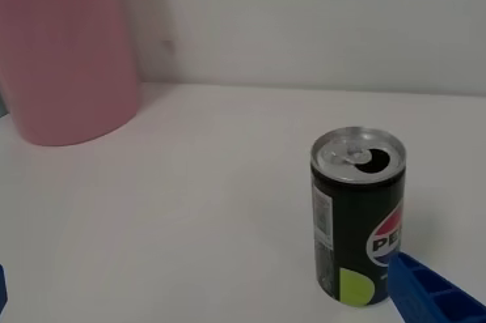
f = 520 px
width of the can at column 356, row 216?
4.9 cm

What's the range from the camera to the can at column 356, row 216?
28.1 cm

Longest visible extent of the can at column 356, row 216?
11.3 cm

